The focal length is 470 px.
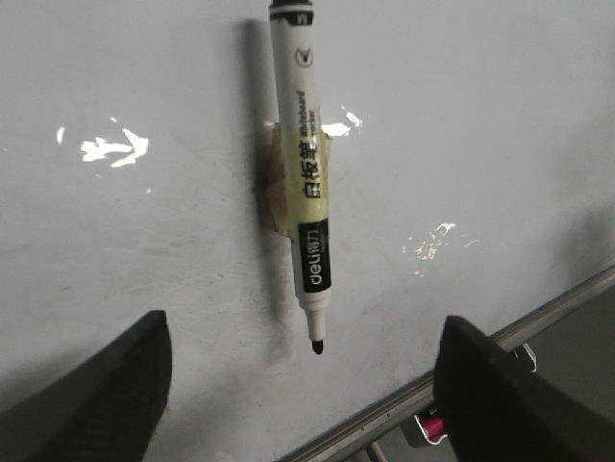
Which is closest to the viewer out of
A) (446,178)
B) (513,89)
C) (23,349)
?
(23,349)

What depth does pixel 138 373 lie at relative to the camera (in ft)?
0.301

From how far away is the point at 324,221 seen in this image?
0.169m

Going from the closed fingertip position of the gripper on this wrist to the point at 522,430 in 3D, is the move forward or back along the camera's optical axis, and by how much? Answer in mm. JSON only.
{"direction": "back", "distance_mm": 38}

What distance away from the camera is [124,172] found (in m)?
0.151

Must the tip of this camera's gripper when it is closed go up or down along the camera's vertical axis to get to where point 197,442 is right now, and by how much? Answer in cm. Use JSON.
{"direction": "down", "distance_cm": 5.8}

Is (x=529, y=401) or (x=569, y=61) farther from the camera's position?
(x=569, y=61)

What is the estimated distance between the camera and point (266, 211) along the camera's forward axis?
190 mm

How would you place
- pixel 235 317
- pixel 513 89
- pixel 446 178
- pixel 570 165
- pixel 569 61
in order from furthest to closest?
1. pixel 570 165
2. pixel 569 61
3. pixel 513 89
4. pixel 446 178
5. pixel 235 317

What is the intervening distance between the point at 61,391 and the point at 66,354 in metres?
0.083

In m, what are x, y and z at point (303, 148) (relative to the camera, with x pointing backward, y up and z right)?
(-0.159, 0.021, -0.002)

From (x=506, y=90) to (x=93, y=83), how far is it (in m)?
0.234

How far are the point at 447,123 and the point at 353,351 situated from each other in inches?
5.10

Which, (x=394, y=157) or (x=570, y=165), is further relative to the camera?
(x=570, y=165)

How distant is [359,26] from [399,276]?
127 mm

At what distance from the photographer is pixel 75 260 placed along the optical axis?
147 millimetres

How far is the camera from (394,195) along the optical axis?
23.8 cm

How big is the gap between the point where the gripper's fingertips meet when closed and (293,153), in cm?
6.9

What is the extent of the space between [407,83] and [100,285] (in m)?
0.162

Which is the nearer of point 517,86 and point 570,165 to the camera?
point 517,86

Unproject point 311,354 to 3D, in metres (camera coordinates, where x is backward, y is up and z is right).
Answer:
(-0.221, -0.067, 0.002)

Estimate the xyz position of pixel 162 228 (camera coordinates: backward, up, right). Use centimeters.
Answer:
(-16.3, -0.6, -5.0)

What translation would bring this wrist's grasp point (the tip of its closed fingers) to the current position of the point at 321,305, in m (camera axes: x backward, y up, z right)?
(-0.062, -0.002, 0.005)

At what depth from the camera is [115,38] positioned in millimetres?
143

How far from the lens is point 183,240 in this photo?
0.169 meters

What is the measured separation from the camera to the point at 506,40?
0.275 m

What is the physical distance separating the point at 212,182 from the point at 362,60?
8.8 centimetres
